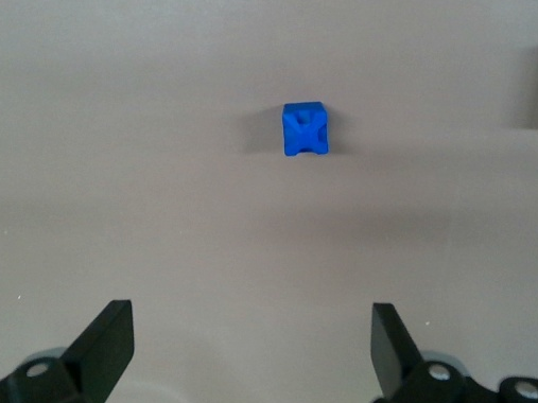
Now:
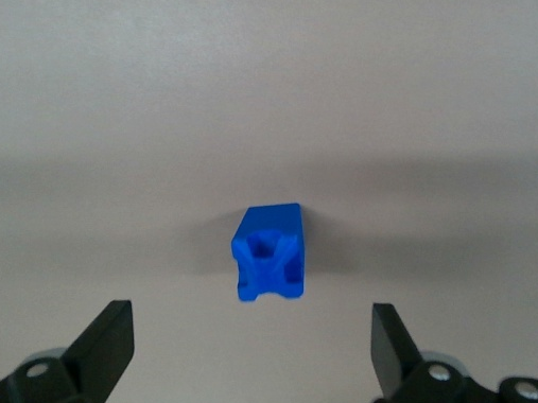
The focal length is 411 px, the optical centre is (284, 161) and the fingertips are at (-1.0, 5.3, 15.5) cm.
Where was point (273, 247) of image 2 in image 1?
[310, 119]
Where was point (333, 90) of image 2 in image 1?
[350, 19]
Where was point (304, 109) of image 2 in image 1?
[328, 32]
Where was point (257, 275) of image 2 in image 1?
[301, 134]
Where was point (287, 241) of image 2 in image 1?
[320, 114]
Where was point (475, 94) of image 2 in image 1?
[449, 26]
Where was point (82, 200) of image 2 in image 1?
[161, 95]
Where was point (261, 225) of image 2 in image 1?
[299, 108]
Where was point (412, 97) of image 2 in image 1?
[405, 26]
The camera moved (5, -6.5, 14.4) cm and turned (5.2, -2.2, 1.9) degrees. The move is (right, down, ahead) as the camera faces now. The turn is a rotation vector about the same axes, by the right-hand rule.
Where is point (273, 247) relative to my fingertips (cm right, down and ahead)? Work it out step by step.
Match in image 1: (310, 119)
Lens distortion: small
With the camera's turn undone = (310, 119) rotated by (-5.2, 2.2, -1.9) degrees = (325, 155)
Disparity in y = 155 - 247 = -92 px
Pixels from centre = 155 - 161 = -6 px
Depth = (focal length × move down - pixels from centre × move ahead) / disparity = (411 × (-6.5) - (-6) × 14.4) / (-92) = (-2671.5 - (-86.4)) / (-92) = -2585.1 / (-92) = 28.1 cm
Right of the camera = (x - centre x) × depth / focal length = (273 - 284) × 28.1 / 411 = -0.8 cm
Down from the camera = (y - centre y) × depth / focal length = (247 - 161) × 28.1 / 411 = 5.9 cm
From the fingertips = (right, down, depth) - fingertips = (-0.8, 5.9, 28.1) - (-1.0, 5.3, 15.5) = (0.2, 0.6, 12.6) cm
Between the fingers? no
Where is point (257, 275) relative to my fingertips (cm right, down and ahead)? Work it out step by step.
Match in image 1: (301, 134)
Lens distortion: small
With the camera's turn undone = (301, 134) rotated by (-5.2, 2.2, -1.9) degrees = (317, 171)
Disparity in y = 171 - 275 = -104 px
Pixels from centre = 171 - 161 = 10 px
Depth = (focal length × move down - pixels from centre × move ahead) / disparity = (411 × (-6.5) - 10 × 14.4) / (-104) = (-2671.5 - 144) / (-104) = -2815.5 / (-104) = 27.1 cm
Right of the camera = (x - centre x) × depth / focal length = (257 - 284) × 27.1 / 411 = -1.8 cm
Down from the camera = (y - centre y) × depth / focal length = (275 - 161) × 27.1 / 411 = 7.5 cm
From the fingertips = (right, down, depth) - fingertips = (-1.8, 7.5, 27.1) - (-1.0, 5.3, 15.5) = (-0.8, 2.2, 11.6) cm
Between the fingers? no
